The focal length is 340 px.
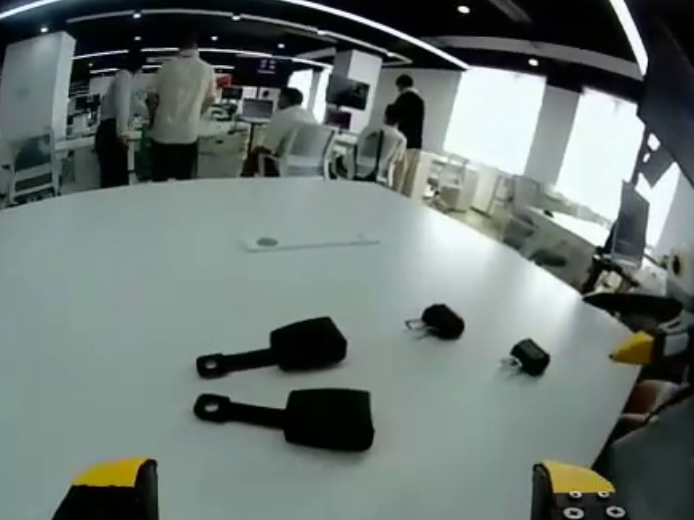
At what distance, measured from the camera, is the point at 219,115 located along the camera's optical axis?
3167mm

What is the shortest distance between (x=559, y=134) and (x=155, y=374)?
529.0 cm

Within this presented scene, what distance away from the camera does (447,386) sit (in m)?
0.349

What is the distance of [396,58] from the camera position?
18.775ft

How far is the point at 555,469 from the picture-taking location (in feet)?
0.266

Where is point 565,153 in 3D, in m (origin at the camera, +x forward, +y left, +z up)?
(3.934, -3.088, 1.613)

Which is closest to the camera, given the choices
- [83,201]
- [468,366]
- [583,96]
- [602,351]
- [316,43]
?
[468,366]

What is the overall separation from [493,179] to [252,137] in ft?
11.084

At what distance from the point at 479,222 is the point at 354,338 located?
4118mm

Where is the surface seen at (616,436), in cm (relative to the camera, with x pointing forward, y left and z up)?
(29.4, -36.2, -21.6)

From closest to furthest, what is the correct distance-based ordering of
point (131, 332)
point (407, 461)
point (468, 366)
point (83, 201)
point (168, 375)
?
point (407, 461)
point (168, 375)
point (131, 332)
point (468, 366)
point (83, 201)

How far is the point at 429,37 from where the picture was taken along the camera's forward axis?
4.450 meters

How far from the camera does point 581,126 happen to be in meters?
3.680

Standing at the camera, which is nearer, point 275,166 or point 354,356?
point 354,356

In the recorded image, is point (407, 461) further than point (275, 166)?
No

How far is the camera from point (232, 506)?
0.605 feet

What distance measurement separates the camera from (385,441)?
269 millimetres

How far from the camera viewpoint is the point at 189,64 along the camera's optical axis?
2105 mm

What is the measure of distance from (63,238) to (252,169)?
98.48 inches

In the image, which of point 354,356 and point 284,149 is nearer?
point 354,356

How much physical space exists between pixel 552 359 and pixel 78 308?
2.238 ft

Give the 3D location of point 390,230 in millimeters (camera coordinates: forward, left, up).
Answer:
(820, -105, 73)

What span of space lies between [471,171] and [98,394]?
4972 mm
